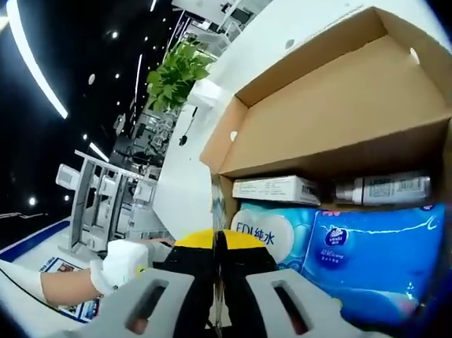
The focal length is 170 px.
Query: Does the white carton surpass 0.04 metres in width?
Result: No
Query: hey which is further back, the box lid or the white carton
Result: The white carton
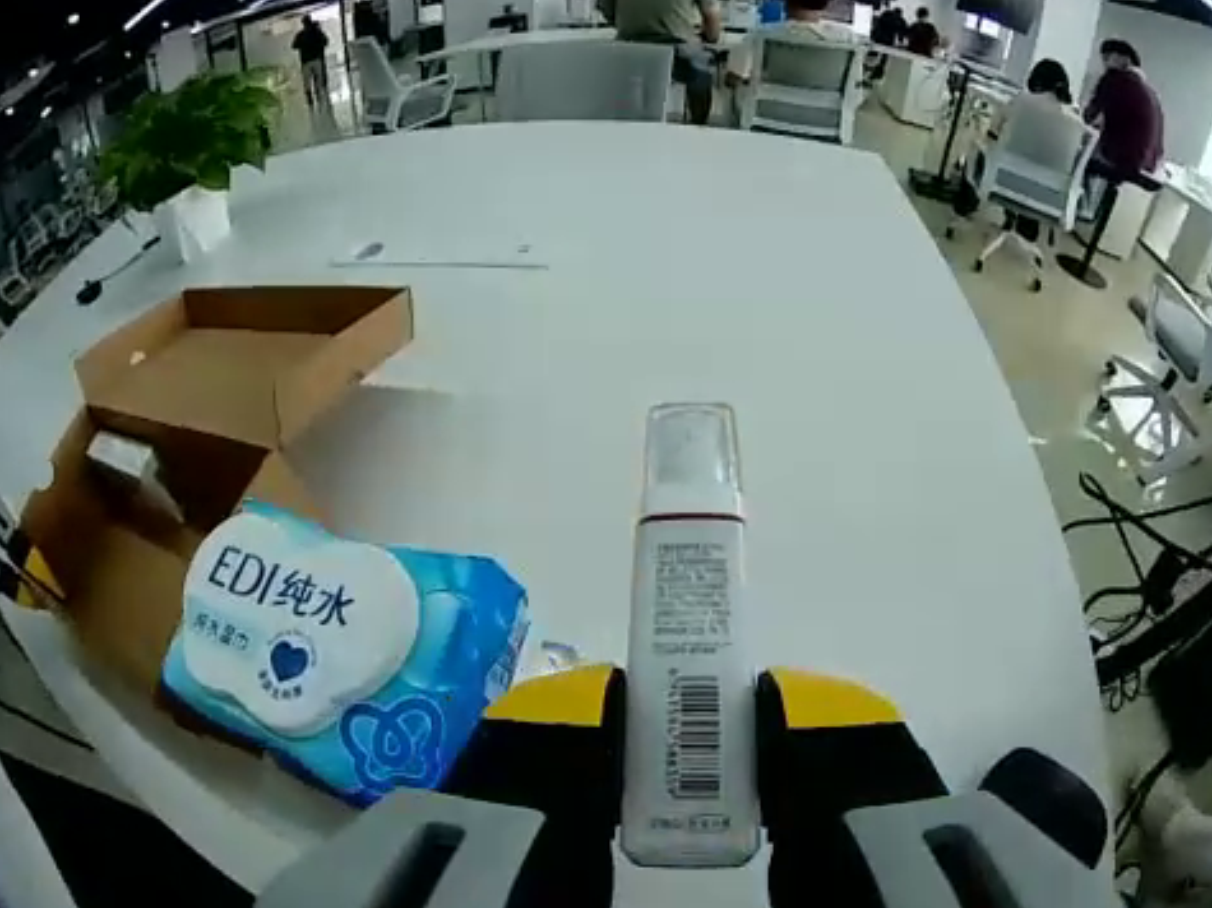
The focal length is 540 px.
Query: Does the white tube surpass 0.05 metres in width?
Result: No
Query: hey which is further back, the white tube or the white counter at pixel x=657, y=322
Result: The white counter
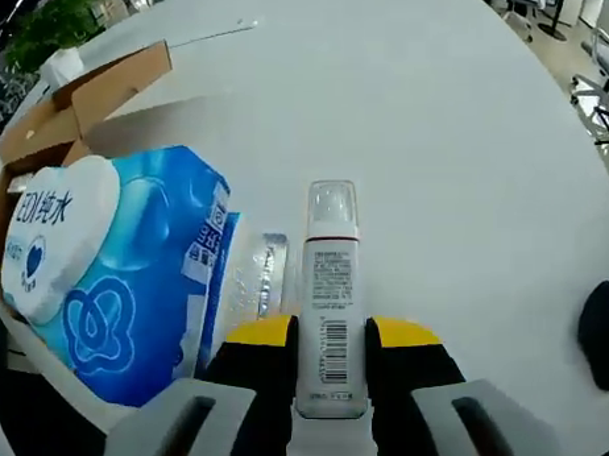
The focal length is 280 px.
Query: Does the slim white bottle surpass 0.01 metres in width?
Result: Yes
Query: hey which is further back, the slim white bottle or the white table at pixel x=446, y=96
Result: The white table
